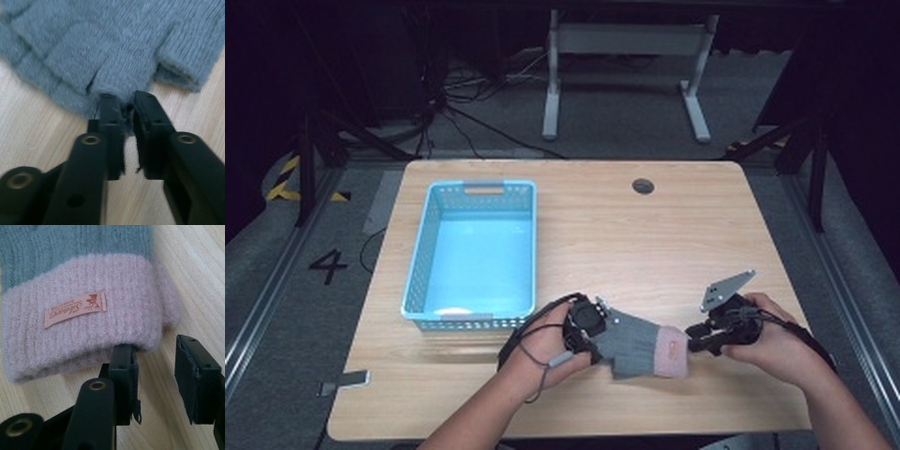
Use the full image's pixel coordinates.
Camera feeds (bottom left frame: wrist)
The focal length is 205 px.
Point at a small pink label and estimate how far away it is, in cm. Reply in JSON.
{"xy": [75, 309], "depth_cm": 10.1}
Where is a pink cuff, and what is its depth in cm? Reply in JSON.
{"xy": [80, 337], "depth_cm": 9.7}
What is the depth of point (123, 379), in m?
0.070
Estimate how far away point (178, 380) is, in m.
0.094
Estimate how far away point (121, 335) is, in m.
0.084
